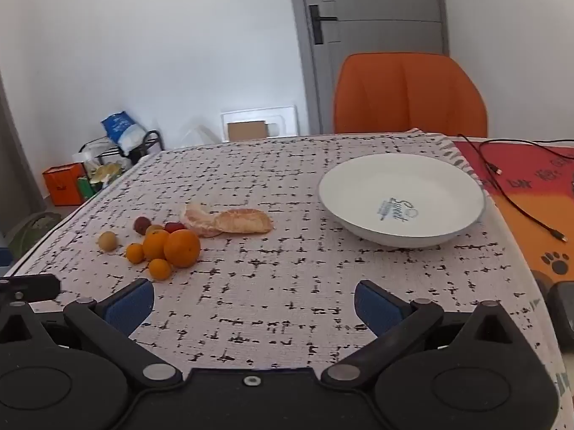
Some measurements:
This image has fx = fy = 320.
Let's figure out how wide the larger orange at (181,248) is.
roughly 4.0 centimetres
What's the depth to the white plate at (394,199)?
roughly 38.3 centimetres
